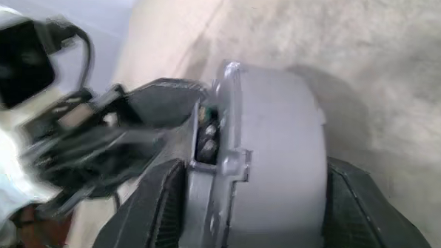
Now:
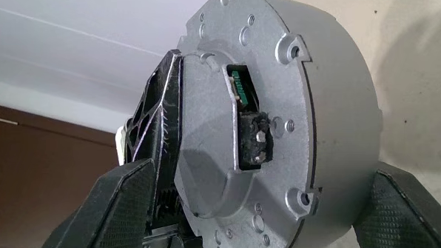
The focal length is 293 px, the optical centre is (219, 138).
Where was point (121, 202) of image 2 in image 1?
on the gripper
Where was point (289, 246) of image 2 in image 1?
moved
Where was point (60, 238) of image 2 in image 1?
on the gripper
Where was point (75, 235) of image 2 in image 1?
on the gripper
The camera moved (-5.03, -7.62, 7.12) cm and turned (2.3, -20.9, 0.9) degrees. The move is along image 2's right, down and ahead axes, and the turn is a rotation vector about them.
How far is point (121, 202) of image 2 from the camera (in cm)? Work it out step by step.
Same point in image 1: it moves with the camera, so can't triangulate
Depth by eye: about 7.2 cm
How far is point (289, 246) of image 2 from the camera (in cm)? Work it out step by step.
Same point in image 1: it moved, so can't triangulate
Depth by eye: about 7.7 cm
